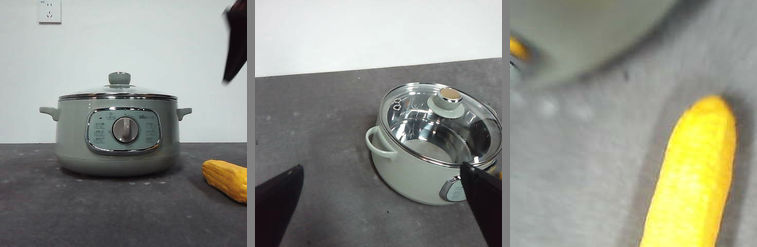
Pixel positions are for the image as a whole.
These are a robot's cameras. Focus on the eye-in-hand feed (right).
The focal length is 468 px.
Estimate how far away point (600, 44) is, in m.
0.24
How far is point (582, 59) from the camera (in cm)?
25.3
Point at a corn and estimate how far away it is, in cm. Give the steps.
Position in the image: (681, 220)
Opposite edges: (647, 211), (719, 233)
Span in pixels = sqrt((719 - 647)^2 + (233 - 211)^2) = 75 px
True span ≈ 4.0 cm
Distance from the camera = focal length * true span / span in pixels = 468 * 4.0 / 75 = 25.0 cm
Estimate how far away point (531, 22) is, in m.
0.21
